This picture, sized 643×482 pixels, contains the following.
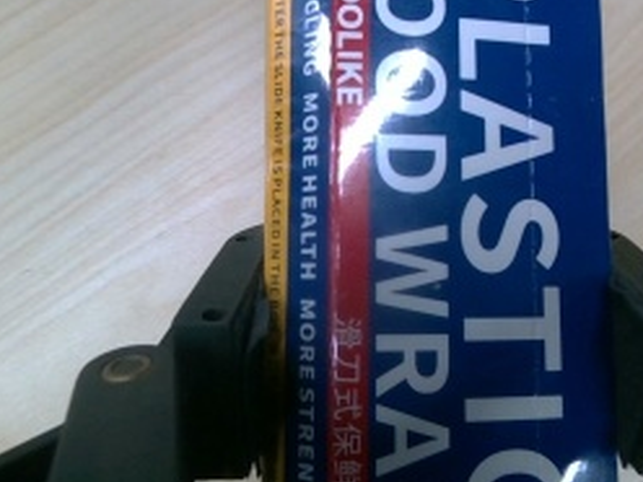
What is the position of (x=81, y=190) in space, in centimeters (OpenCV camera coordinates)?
(-8.1, -1.7, 19.9)

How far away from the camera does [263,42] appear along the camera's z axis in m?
0.200

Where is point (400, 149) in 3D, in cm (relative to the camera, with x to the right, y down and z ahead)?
(1.0, -1.1, 6.9)

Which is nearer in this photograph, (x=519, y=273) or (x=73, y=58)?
(x=519, y=273)

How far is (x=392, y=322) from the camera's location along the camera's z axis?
6.7 cm

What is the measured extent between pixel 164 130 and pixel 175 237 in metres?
0.037

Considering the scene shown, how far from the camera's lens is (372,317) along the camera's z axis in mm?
67

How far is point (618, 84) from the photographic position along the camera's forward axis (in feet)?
0.659

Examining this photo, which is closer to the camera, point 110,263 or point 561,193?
point 561,193

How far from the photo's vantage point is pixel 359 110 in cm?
7.0

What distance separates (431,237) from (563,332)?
21 mm

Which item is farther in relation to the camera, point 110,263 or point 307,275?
point 110,263

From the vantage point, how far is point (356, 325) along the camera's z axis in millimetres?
67

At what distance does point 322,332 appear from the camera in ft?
0.222

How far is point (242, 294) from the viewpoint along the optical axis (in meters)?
0.067

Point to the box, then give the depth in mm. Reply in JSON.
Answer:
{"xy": [442, 229], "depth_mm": 69}

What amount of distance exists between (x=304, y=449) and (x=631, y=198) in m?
0.182

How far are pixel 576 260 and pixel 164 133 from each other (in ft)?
0.529
